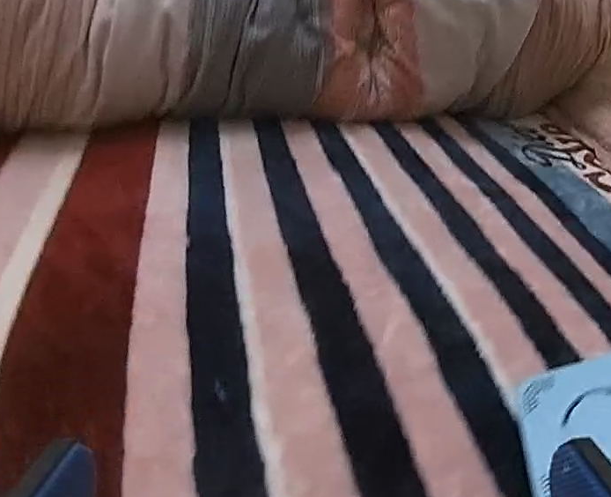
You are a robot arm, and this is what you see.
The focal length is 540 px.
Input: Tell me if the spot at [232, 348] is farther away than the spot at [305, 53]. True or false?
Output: false
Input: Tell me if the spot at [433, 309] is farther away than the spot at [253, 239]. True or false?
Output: false
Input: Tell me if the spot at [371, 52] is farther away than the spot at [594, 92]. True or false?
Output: false
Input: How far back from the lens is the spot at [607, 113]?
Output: approx. 65cm
